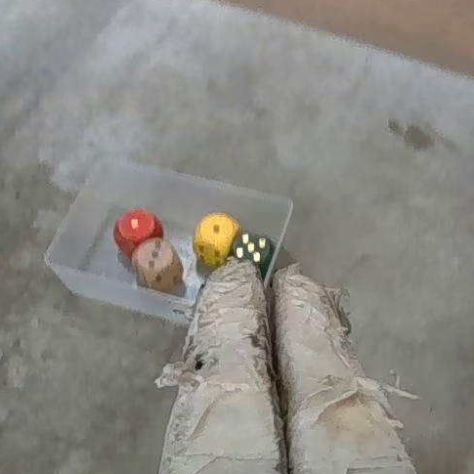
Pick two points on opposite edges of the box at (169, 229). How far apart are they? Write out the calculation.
True span ~ 18.8 cm
Endpoints: (149, 315), (183, 173)
Apparent span = sqrt((183 - 149)**2 + (315 - 173)**2) = 146 px
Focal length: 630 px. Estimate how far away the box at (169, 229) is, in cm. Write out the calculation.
Depth = focal length * true span / apparent span = 630 * 18.8 / 146 = 81.1 cm
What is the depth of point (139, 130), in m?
0.94
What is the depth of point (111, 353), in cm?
77.2
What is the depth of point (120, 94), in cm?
98.1
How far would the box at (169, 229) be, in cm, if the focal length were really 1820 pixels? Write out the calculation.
Depth = focal length * true span / apparent span = 1820 * 18.8 / 146 = 234.4 cm
